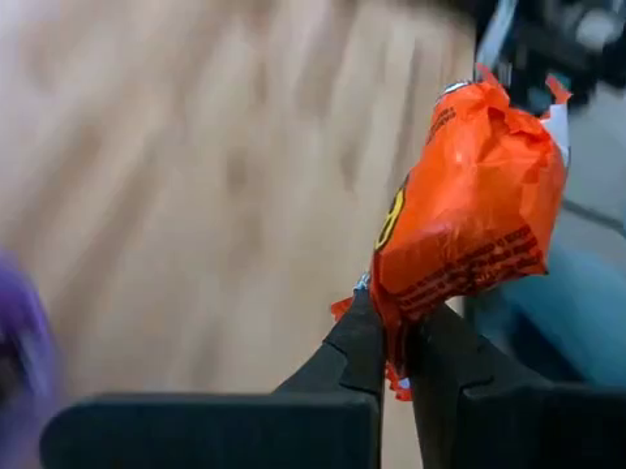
> Need the closer of the spot at pixel column 76, row 270 and the orange-red candy near column 468, row 207 to the camera.
the orange-red candy near column 468, row 207
> The spot at pixel column 509, row 250 closer than the spot at pixel column 5, row 231? Return a boolean.
true
> Depth reading at the spot at pixel column 98, row 26 (centimetres)? No need to be exact. Spell it out.
forty-eight centimetres
